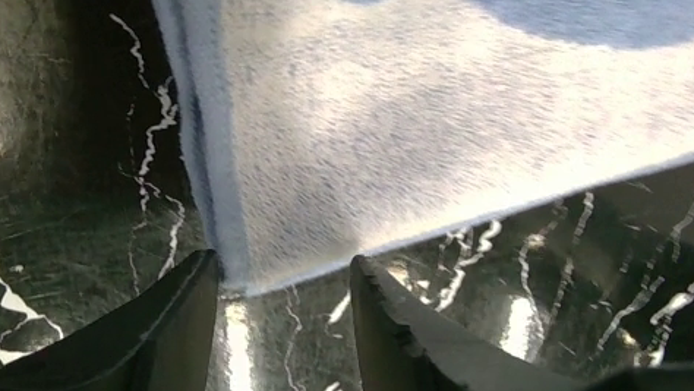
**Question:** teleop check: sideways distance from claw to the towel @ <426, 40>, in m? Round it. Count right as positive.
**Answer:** 0.04

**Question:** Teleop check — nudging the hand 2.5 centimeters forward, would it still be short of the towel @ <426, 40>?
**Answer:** Yes.

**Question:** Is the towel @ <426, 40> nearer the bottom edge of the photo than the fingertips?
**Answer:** No.

